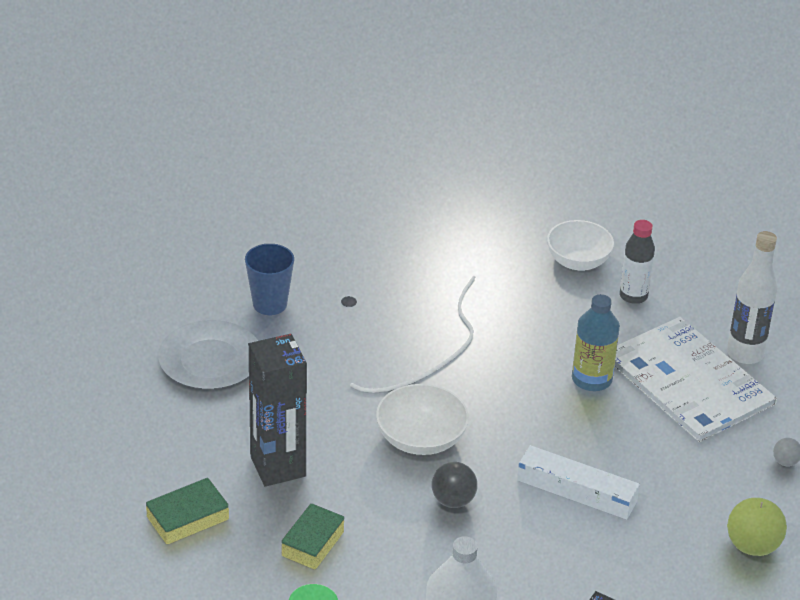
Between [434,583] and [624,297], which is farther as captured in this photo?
[624,297]

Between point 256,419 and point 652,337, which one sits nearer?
point 256,419

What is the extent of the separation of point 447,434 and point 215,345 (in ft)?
1.340

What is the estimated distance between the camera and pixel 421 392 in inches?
124.48

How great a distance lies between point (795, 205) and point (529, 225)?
0.471 meters

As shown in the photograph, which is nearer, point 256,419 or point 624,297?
point 256,419

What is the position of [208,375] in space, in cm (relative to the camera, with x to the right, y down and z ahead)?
(-29.6, 11.7, 321.6)

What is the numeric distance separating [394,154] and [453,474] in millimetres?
869

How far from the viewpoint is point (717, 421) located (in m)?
3.160

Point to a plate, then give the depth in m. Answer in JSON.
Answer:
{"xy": [207, 354], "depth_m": 3.253}

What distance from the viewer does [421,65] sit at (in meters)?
3.901

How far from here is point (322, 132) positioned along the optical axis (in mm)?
3726

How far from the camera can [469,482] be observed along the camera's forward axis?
298.5 centimetres

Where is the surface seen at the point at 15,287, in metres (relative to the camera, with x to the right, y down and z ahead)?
(-0.622, -0.020, 3.368)

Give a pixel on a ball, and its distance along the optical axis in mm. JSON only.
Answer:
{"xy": [454, 484], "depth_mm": 2977}

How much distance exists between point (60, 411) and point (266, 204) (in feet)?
1.966

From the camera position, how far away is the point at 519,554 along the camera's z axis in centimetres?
295.5

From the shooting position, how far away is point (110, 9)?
13.169ft

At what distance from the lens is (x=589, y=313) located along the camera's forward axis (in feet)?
10.364
